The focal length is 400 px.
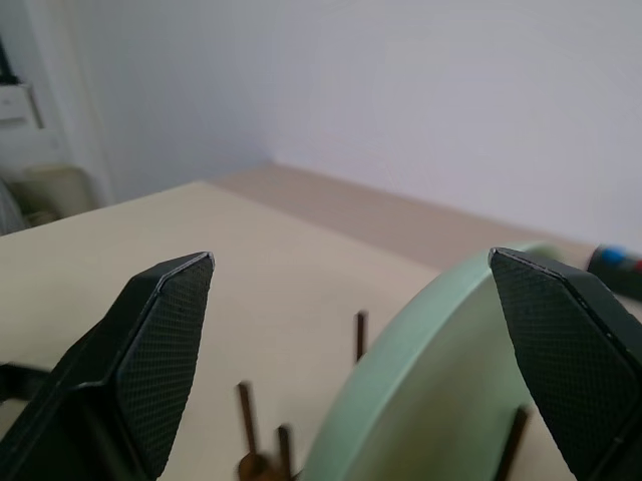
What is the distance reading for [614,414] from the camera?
2.39 inches

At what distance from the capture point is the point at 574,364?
0.069 m

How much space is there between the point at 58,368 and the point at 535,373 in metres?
0.087

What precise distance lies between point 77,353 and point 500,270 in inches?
3.57

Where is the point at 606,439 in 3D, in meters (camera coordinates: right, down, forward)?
(0.046, 0.032, 0.062)

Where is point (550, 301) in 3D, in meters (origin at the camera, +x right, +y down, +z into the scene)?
(0.045, 0.012, 0.076)

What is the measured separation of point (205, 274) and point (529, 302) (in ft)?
0.244

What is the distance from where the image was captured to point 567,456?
0.071m

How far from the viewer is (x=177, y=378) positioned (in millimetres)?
76

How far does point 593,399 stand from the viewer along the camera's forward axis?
6.5 cm

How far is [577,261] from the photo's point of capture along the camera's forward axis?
1.605ft

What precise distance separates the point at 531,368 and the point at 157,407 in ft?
0.243

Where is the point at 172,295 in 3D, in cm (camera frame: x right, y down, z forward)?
(-2.7, 1.1, 7.6)

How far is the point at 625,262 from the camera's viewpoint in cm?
43.2

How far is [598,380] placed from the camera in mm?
64

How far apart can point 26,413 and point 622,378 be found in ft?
0.287

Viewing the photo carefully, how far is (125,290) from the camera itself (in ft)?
0.238

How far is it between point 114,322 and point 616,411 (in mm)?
80
